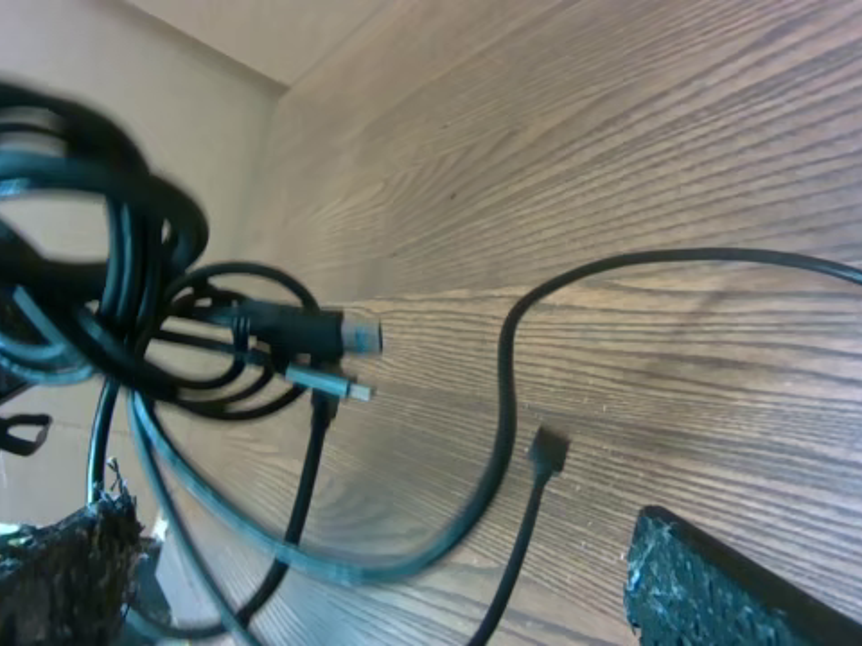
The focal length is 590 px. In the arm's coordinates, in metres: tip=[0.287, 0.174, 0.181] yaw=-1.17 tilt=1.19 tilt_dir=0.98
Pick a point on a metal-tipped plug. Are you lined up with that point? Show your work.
Metal-tipped plug: at (343, 392)
Where the gripper would land if it went straight down: (850, 576)
Error right in the image ≈ -0.060 m
Error up in the image ≈ 0.046 m
Image right, in the arm's axes = (cos(yaw), sin(yaw)) = (cos(-1.17), sin(-1.17)) = (0.390, -0.921)
Image up, in the arm's axes = (-sin(yaw), cos(yaw)) = (0.921, 0.390)
Move = error right · image right + error up · image up = -0.060 · (0.390, -0.921) + 0.046 · (0.921, 0.390) = (0.019, 0.073) m
Target = tip + move = (0.287, 0.174) + (0.019, 0.073) = (0.306, 0.247) m
Distance to move = √(0.019² + 0.073²) = 0.075 m
Lined up (within 0.02 m)? 0.075 ≥ 0.02, so no
